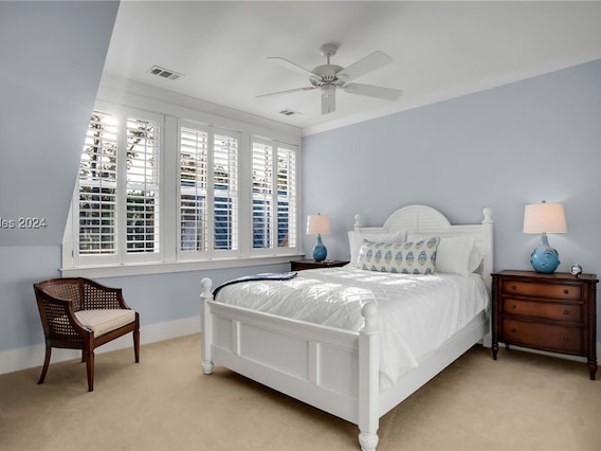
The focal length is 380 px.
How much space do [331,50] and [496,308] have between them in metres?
2.73

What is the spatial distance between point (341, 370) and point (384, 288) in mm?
796

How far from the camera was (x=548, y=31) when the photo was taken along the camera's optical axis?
3001 millimetres

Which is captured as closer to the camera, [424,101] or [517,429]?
[517,429]

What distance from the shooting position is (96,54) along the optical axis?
2.52 meters

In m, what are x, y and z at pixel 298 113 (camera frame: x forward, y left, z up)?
(5.11, 0.02, 1.49)

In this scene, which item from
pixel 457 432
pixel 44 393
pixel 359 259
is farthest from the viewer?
pixel 359 259

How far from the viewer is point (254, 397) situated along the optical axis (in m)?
2.76

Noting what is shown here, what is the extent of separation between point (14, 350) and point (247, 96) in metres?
3.36

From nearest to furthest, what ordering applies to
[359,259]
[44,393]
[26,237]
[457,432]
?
[457,432] → [44,393] → [26,237] → [359,259]

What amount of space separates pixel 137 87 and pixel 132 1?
4.99 feet

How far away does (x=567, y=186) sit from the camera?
11.5ft

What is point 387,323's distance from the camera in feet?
7.35

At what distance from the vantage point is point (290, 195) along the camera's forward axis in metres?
5.74

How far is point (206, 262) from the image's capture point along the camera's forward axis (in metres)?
4.61

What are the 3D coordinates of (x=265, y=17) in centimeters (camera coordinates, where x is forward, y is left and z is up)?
(279, 26, 151)

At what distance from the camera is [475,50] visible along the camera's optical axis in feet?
10.9

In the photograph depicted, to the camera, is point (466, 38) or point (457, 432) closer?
point (457, 432)

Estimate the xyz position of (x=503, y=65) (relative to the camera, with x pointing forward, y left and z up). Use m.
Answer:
(3.61, -1.91, 1.51)

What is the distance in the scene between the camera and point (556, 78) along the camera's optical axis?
358 centimetres

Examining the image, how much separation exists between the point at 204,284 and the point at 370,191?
8.72ft

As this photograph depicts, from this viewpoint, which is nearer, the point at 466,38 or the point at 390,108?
the point at 466,38

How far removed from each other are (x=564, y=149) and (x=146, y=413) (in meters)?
4.07
